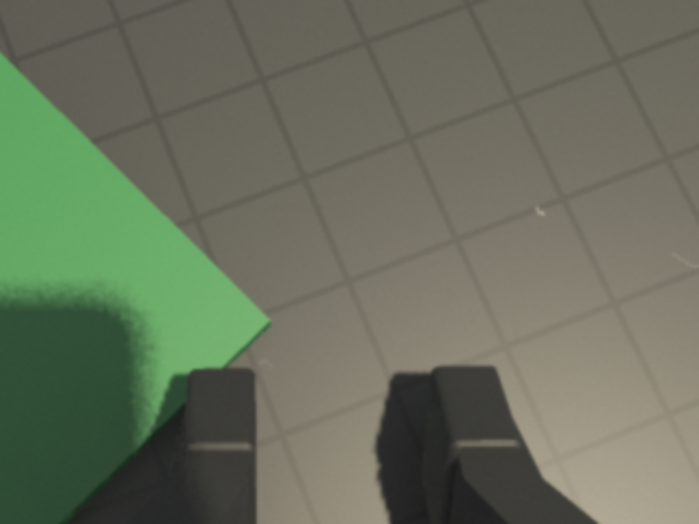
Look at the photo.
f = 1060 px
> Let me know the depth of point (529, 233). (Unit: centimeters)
~15.5 cm
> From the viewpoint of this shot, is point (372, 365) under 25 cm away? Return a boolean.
true
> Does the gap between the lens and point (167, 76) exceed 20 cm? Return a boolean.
false
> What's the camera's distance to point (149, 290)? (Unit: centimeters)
~14.6 cm
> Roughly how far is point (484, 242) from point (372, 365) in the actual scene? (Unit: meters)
~0.024 m
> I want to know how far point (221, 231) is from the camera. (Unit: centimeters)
~15.2 cm
